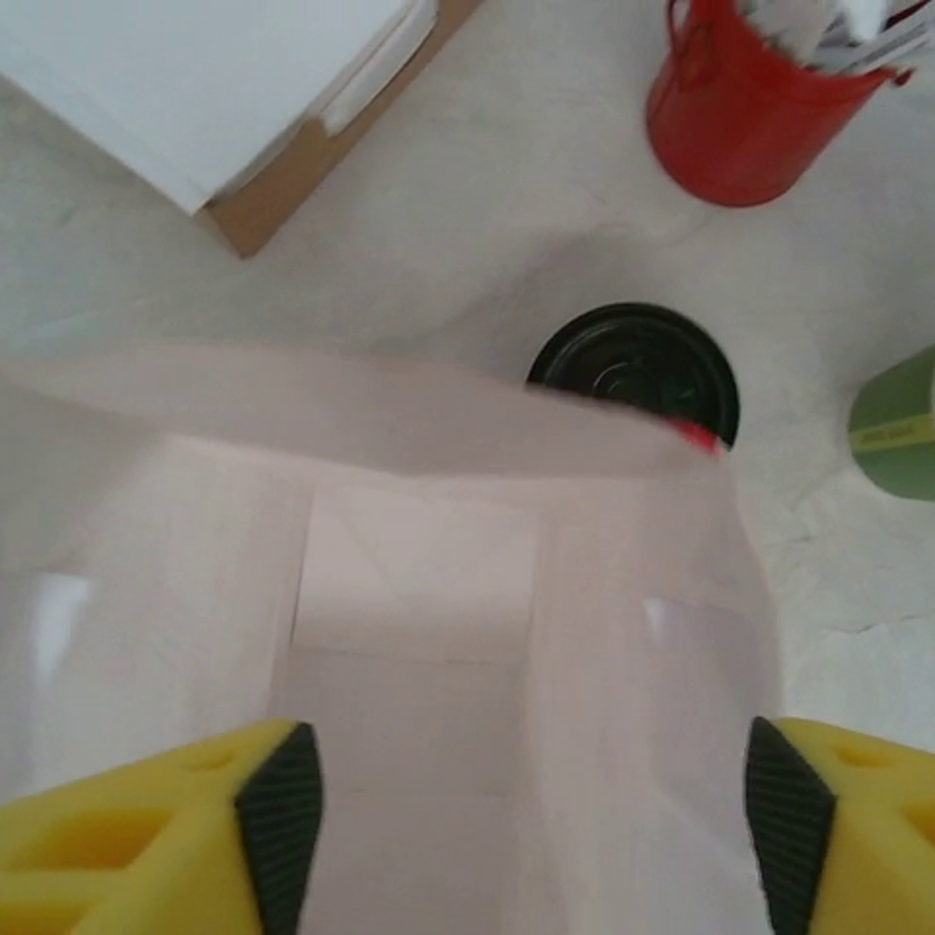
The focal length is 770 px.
1. Find the depth of the white box. Report lengths in inches.
12.2 inches.
2. Estimate the physical length of the black lid from the picture. Report lengths in inches.
3.0 inches.
